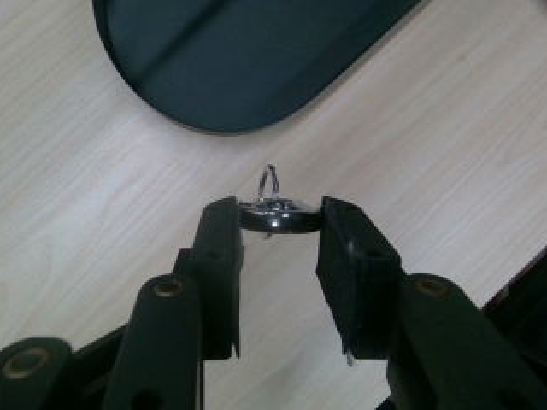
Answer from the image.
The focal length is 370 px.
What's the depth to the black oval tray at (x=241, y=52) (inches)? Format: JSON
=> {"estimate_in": 9.5}
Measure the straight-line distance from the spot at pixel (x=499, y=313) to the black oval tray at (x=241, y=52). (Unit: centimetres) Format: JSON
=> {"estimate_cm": 31.7}
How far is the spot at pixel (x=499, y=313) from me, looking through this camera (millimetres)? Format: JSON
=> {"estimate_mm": 348}
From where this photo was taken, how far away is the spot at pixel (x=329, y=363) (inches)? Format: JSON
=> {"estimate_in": 10.7}
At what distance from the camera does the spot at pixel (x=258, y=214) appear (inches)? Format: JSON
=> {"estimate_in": 4.1}
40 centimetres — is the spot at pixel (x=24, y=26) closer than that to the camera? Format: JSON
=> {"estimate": true}
